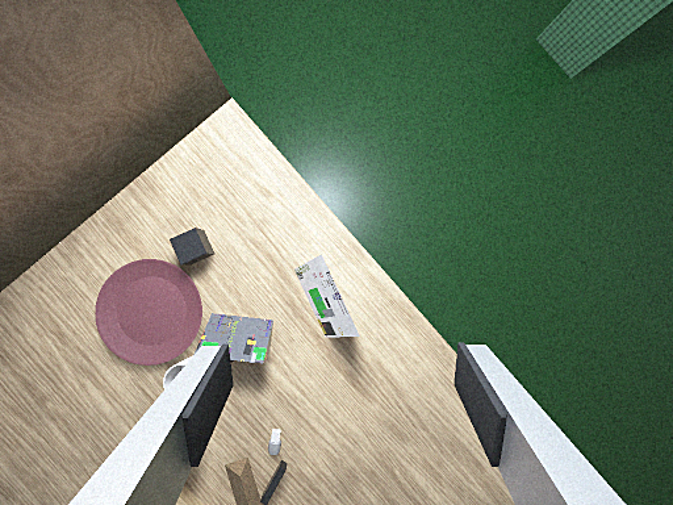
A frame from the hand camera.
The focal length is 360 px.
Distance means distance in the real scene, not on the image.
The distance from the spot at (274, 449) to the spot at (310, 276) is 24.7 cm.
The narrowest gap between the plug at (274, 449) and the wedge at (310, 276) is 14.4 cm.
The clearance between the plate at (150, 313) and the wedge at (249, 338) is 1.0 cm.
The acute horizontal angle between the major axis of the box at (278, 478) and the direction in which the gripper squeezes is 60°.
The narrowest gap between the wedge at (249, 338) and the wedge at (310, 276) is 5.7 cm.
